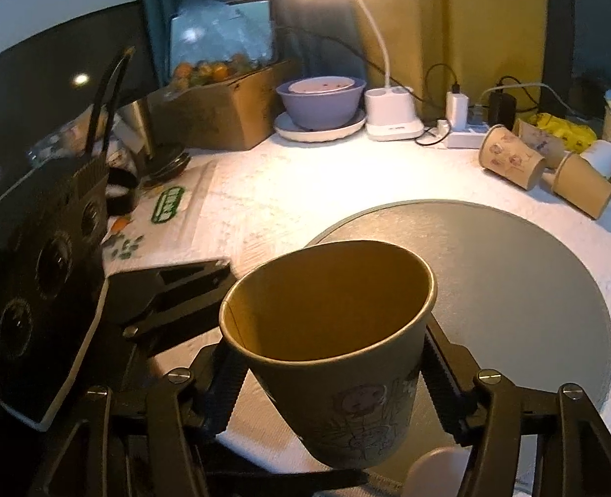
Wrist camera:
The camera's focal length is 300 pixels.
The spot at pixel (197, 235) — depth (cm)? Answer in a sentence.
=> Along the camera's viewing axis, the spot at pixel (197, 235) is 35.8 cm out.
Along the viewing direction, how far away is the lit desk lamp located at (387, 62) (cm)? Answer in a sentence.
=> From the lens, the lit desk lamp located at (387, 62) is about 44.3 cm away.
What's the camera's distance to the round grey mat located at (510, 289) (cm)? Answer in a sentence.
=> The estimated depth of the round grey mat located at (510, 289) from the camera is 22.2 cm.
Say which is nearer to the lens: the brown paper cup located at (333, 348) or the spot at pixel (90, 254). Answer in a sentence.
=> Weighing the brown paper cup located at (333, 348) against the spot at pixel (90, 254) for camera distance, the nearer is the spot at pixel (90, 254).
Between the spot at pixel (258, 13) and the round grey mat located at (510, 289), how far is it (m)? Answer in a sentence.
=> In the real scene, the round grey mat located at (510, 289) and the spot at pixel (258, 13) are separated by 0.664 m, point to point.
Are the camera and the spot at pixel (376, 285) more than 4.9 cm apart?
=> Yes.
